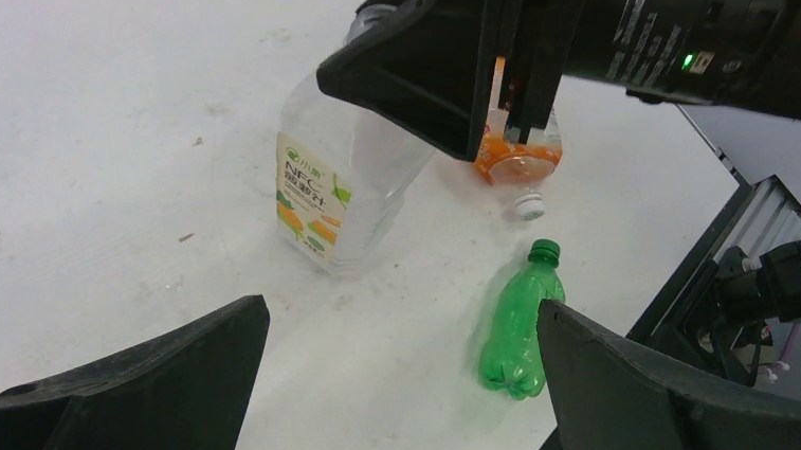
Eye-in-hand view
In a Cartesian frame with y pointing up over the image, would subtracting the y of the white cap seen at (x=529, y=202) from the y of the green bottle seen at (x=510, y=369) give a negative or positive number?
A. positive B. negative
B
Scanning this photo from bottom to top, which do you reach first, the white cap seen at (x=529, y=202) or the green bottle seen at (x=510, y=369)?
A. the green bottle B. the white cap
A
